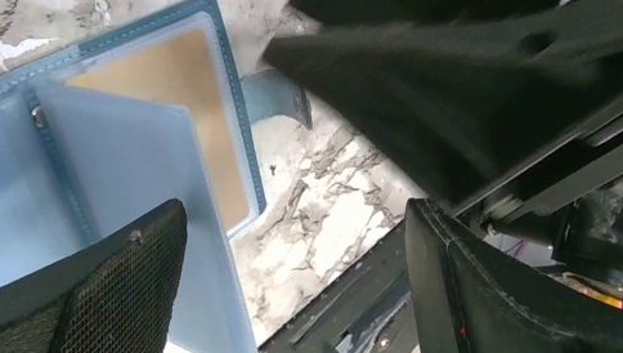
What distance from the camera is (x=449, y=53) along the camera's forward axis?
148 mm

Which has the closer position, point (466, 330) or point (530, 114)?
point (466, 330)

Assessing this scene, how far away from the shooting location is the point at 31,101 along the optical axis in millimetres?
165

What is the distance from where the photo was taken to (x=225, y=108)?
219mm

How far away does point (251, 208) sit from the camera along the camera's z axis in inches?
9.75

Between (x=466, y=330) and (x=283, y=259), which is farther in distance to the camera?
(x=283, y=259)

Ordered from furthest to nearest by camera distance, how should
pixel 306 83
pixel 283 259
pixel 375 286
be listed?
pixel 375 286 → pixel 283 259 → pixel 306 83

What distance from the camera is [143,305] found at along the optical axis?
11.2cm

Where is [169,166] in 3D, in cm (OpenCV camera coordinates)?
(-3.7, -0.3, 14.6)

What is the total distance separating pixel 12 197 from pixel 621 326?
0.162 metres

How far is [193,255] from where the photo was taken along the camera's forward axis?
160mm

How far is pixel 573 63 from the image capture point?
13.5 cm

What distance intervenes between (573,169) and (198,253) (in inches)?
4.38

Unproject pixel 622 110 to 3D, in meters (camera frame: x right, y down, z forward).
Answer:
(0.079, -0.017, 0.139)

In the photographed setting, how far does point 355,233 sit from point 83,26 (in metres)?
0.210

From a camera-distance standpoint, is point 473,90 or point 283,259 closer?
point 473,90

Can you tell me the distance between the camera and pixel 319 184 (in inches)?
11.82

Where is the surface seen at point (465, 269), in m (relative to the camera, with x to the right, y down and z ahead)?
(0.026, 0.016, 0.095)

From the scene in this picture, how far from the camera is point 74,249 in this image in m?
0.188

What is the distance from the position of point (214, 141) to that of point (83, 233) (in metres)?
0.060

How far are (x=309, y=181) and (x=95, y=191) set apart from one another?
135mm

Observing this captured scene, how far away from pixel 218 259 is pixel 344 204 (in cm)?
17.5

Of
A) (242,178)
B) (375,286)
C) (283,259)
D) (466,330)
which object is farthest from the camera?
(375,286)
